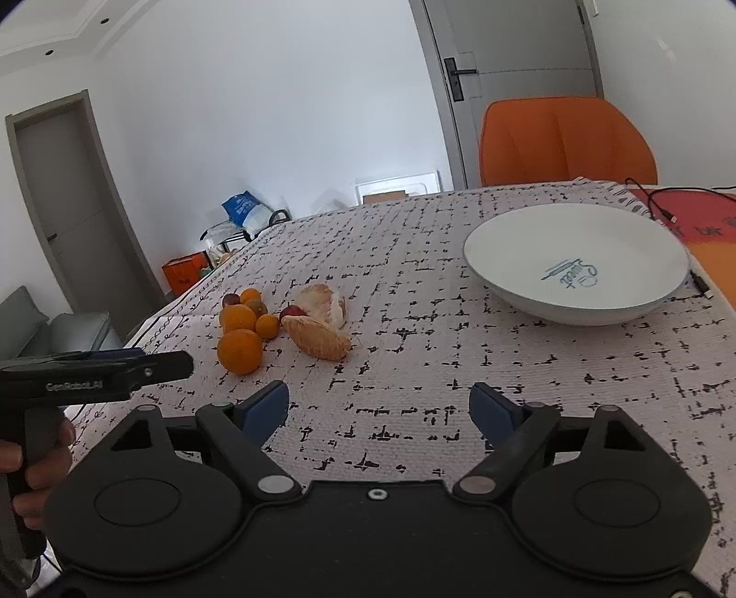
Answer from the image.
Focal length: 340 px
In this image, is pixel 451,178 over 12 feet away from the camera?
No.

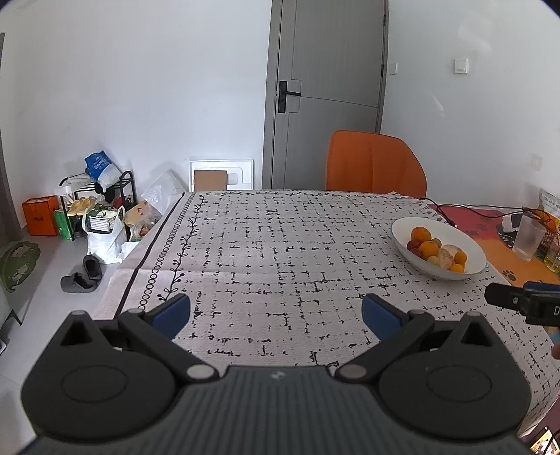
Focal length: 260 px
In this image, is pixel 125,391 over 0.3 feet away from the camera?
No.

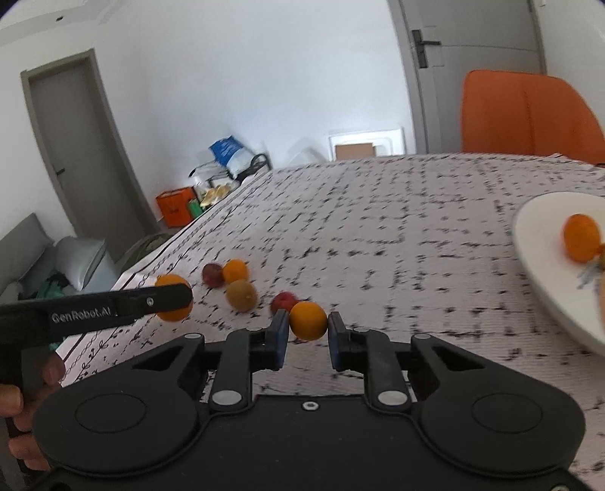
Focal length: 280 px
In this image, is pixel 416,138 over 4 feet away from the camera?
Yes.

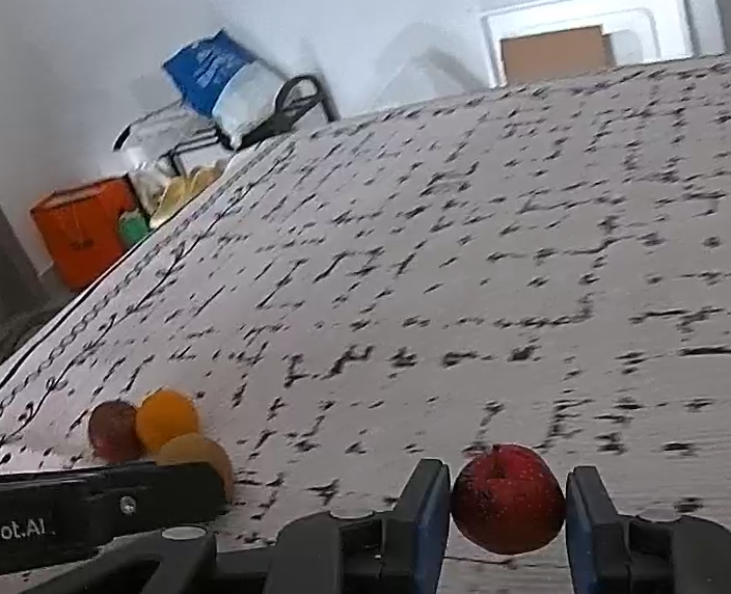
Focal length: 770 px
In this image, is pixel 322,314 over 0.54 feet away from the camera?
Yes.

